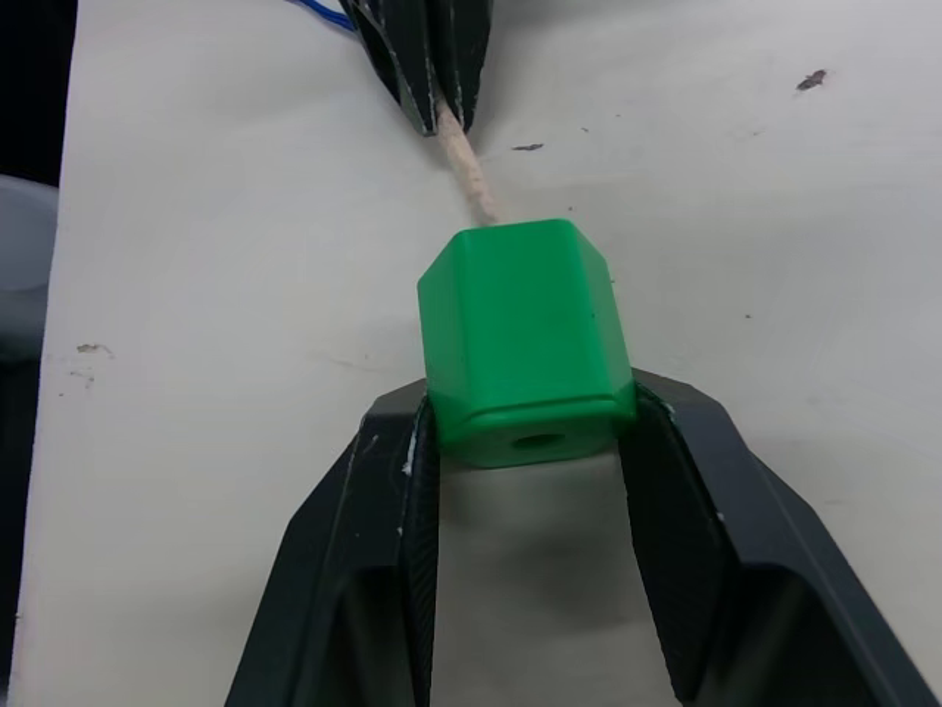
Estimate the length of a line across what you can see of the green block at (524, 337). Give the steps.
Physical size ~ 3.6 cm
Endpoints: (510, 226), (540, 461)
Apparent size = sqrt((540 - 510)**2 + (461 - 226)**2) = 237 px
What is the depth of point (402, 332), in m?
0.11
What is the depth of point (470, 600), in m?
0.09
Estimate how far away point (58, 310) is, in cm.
11.9
